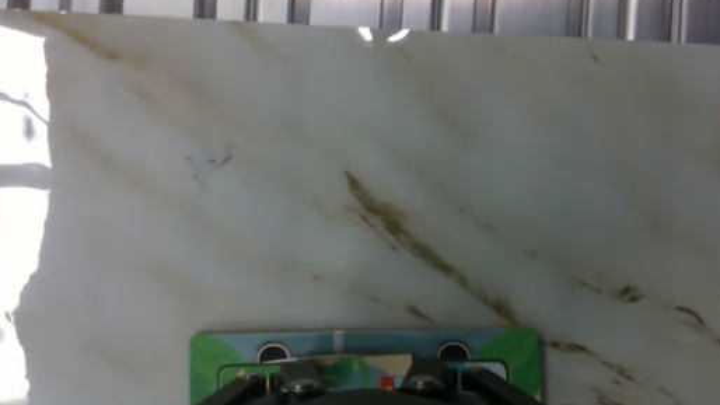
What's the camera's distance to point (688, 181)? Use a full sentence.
The camera is separated from point (688, 181) by 0.269m.
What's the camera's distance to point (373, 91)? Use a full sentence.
The camera is separated from point (373, 91) by 0.271m.
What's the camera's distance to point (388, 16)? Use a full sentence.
The camera is separated from point (388, 16) by 0.272m.
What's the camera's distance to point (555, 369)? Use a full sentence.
The camera is separated from point (555, 369) by 0.271m.
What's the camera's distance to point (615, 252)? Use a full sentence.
The camera is separated from point (615, 252) by 0.270m.
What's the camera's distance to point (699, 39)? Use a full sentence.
The camera is separated from point (699, 39) by 0.270m.
